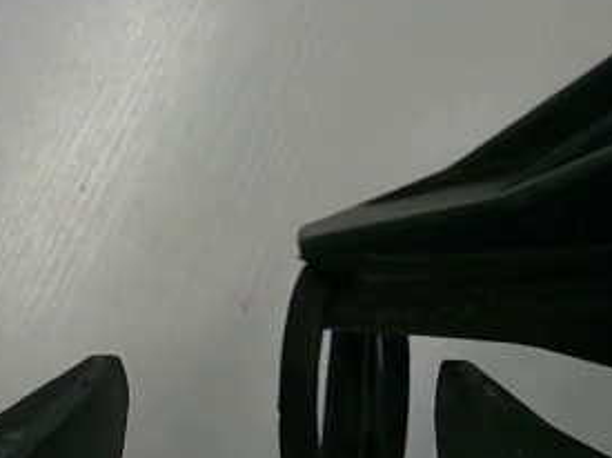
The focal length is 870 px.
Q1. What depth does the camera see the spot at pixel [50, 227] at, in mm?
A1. The depth is 373 millimetres.

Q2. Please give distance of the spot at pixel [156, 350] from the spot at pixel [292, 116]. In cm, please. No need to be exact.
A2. About 13 centimetres apart.

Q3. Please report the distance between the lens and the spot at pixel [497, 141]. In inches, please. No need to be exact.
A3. I'd say 6 inches.

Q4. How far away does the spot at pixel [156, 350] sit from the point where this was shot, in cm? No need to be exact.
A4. The depth is 38 centimetres.

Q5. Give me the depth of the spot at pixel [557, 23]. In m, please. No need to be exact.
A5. 0.49 metres.

